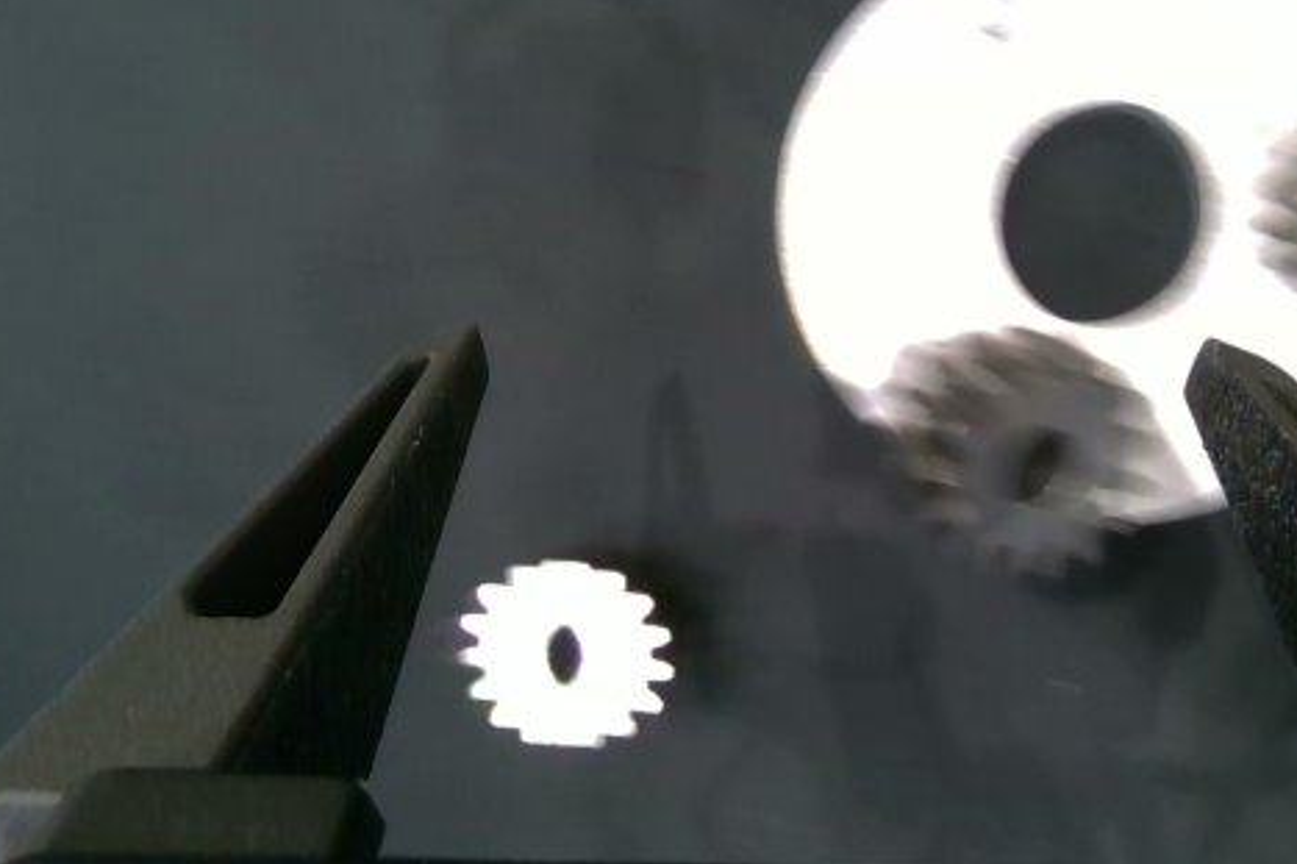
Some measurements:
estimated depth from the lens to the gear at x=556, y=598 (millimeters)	201
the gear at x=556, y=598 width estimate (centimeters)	4.1
